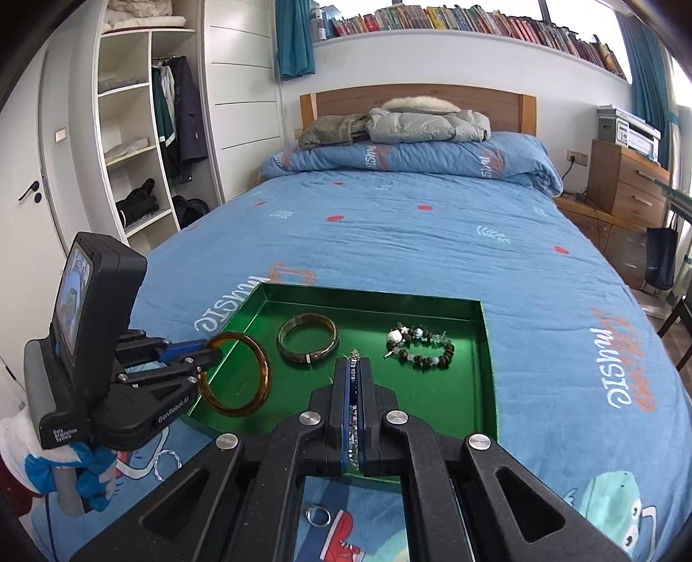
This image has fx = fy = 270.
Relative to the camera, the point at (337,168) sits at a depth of 128 cm.
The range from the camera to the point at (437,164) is 107 cm.
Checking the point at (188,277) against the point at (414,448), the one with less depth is the point at (414,448).
